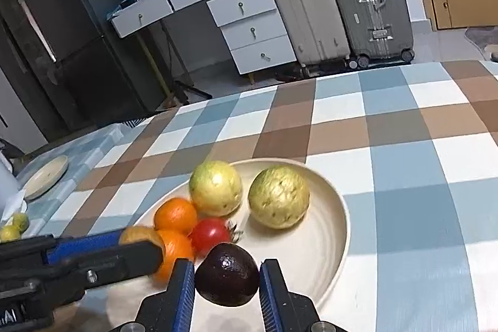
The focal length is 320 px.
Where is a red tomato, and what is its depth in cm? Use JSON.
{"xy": [211, 232], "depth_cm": 24.7}
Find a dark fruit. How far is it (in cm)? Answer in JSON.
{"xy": [229, 274], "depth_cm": 11.9}
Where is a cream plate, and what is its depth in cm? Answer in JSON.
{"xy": [54, 168], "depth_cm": 90.3}
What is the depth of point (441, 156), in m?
0.241
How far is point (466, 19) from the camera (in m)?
1.465
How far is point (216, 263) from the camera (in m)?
0.122
